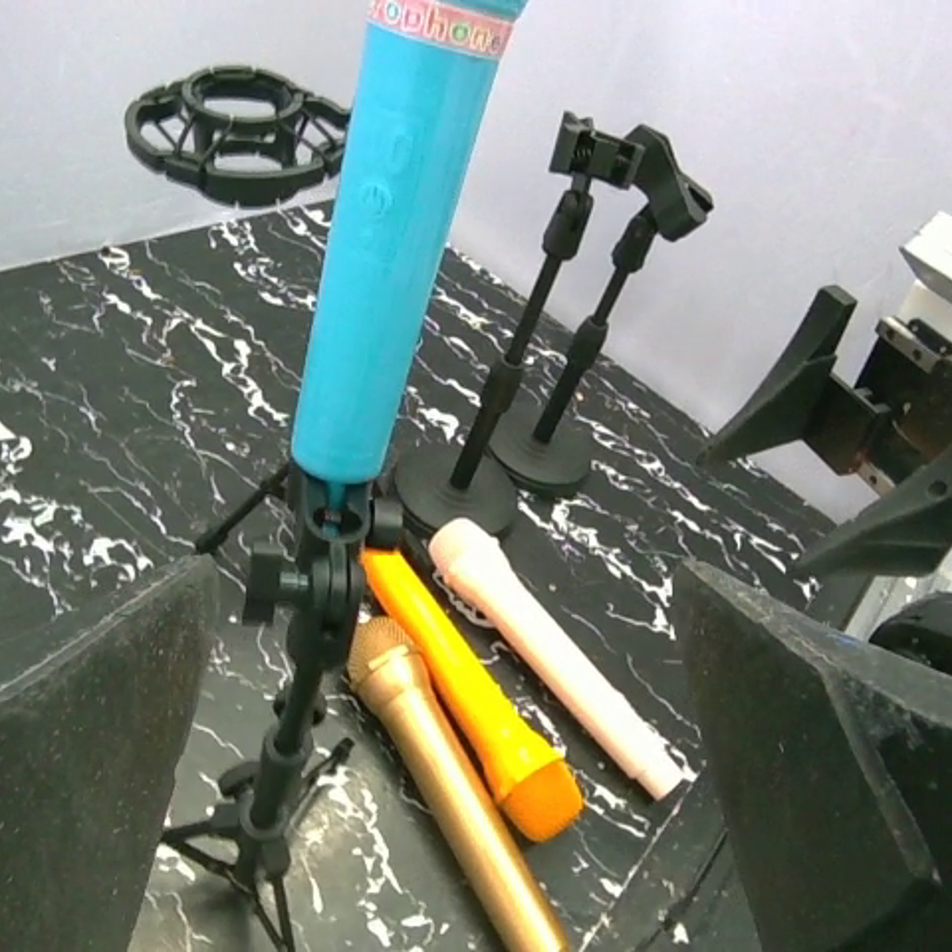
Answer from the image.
Relative to the gripper, how far over to the left or right is the orange microphone located at x=532, y=782? Answer: 4.7 cm right.
the cyan-blue microphone located at x=431, y=58 less than 5 cm from the end effector fingertips
True or false? Answer: false
Forward distance along the approach axis, fingertips to the gold microphone located at x=391, y=683? Answer: 12.6 cm more.
How far in front of the end effector tip, along its axis, is the orange microphone located at x=532, y=782? Answer: 7.2 cm ahead.
For the gold microphone located at x=391, y=683, what's the left/right correction for the gripper? Answer: I'd say 3.6 cm left.
